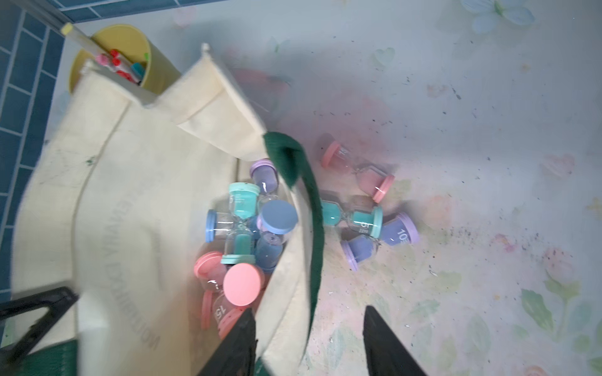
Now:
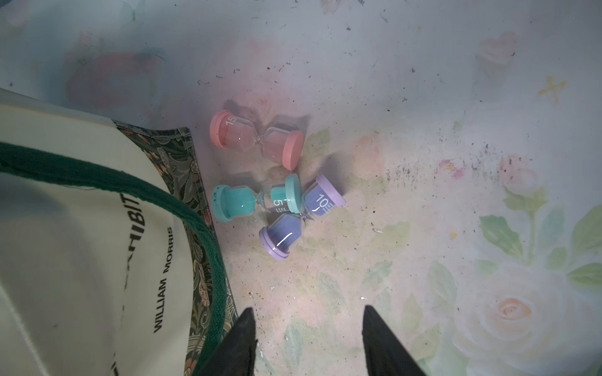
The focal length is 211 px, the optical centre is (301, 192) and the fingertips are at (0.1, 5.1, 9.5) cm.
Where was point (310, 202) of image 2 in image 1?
[390, 233]
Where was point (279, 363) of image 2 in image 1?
[318, 361]
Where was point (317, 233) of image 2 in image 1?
[381, 259]
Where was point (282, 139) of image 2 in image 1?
[378, 177]
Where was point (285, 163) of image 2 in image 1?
[377, 196]
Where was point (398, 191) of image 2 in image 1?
[458, 247]
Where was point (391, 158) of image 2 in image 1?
[457, 219]
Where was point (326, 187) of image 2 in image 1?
[409, 225]
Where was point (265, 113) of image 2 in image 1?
[362, 152]
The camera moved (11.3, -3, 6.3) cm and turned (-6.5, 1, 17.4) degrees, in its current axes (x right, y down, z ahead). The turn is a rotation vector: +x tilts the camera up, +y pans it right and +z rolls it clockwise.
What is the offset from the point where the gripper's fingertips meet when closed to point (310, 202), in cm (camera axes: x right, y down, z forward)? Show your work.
In image 1: (390, 233)
Lens distortion: small
With the camera's turn undone = (390, 233) rotated by (6.5, -1, -17.4) degrees = (390, 181)
Disparity in x = 390 - 310 = 80 px
Pixels from centre = 390 - 301 = 89 px
Depth = (focal length * move right - pixels from centre * move ahead) / disparity = (211 * 11.3 - 89 * 6.3) / 80 = (2384.3 - 560.7) / 80 = 1823.6 / 80 = 22.8 cm
Right of the camera = (x - centre x) * depth / focal length = (310 - 301) * 22.8 / 211 = 1.0 cm
Down from the camera = (y - centre y) * depth / focal length = (202 - 192) * 22.8 / 211 = 1.1 cm
From the fingertips = (right, down, depth) - fingertips = (1.0, 1.1, 22.8) - (0.1, 5.1, 9.5) = (0.9, -4.0, 13.3) cm
Is that point where the fingertips would close? no
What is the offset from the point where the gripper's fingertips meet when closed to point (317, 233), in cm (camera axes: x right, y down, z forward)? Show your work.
In image 1: (381, 259)
Lens distortion: small
With the camera's turn undone = (381, 259) rotated by (6.5, -1, -17.4) degrees = (387, 208)
Disparity in x = 387 - 317 = 70 px
Pixels from centre = 387 - 301 = 86 px
Depth = (focal length * move right - pixels from centre * move ahead) / disparity = (211 * 11.3 - 86 * 6.3) / 70 = (2384.3 - 541.8) / 70 = 1842.5 / 70 = 26.3 cm
Right of the camera ~ 1.9 cm
Down from the camera ~ 4.8 cm
From the fingertips = (right, down, depth) - fingertips = (1.9, 4.8, 26.3) - (0.1, 5.1, 9.5) = (1.8, -0.3, 16.8) cm
Is that point where the fingertips would close? no
